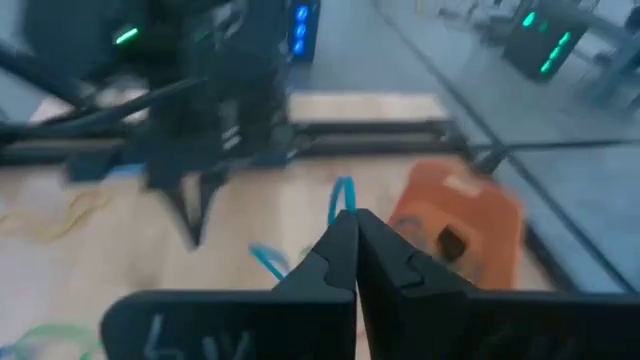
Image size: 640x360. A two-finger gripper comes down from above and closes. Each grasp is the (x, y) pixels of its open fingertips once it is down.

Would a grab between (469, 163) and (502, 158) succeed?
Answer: Yes

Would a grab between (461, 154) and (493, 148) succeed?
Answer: No

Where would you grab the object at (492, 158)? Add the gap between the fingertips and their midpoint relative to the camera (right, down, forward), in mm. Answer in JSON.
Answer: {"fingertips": [[467, 156], [499, 172]], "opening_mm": 57, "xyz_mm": [279, -24, 548]}

